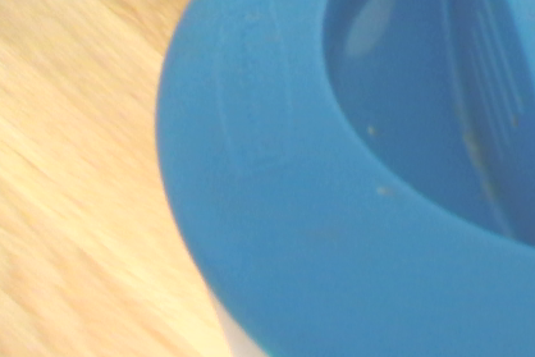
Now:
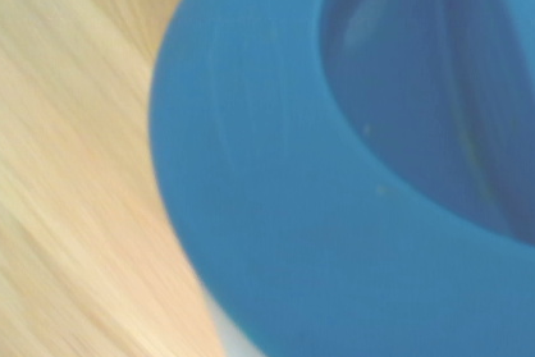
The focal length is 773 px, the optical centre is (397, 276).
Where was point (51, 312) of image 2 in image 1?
[109, 328]
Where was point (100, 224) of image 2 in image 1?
[153, 238]
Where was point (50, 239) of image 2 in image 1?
[105, 256]
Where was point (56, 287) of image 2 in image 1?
[113, 302]
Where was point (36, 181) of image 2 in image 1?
[88, 198]
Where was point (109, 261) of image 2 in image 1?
[164, 274]
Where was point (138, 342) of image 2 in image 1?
[197, 352]
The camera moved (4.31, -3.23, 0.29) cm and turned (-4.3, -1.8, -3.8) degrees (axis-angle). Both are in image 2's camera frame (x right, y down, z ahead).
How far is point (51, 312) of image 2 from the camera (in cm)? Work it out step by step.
In image 1: (109, 328)
Lens distortion: small
Without the rotation = (109, 328) rotated by (4.3, 1.8, 3.8) degrees = (136, 252)
Shift in x = 136 - 51 = 85 px
Pixels from centre = 136 - 397 = -261 px
Depth = (focal length · move right - pixels from centre · move ahead) / shift = (773 · 4.31 - (-261) · 0.29) / 85 = (3331.63 - (-75.69)) / 85 = 3407.32 / 85 = 40.1 cm
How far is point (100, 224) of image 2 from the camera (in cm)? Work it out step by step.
In image 1: (153, 238)
Lens distortion: small
Without the rotation = (153, 238) rotated by (4.3, 1.8, 3.8) degrees = (183, 165)
Shift in x = 183 - 100 = 83 px
Pixels from centre = 183 - 397 = -214 px
Depth = (focal length · move right - pixels from centre · move ahead) / shift = (773 · 4.31 - (-214) · 0.29) / 83 = (3331.63 - (-62.06)) / 83 = 3393.69 / 83 = 40.9 cm
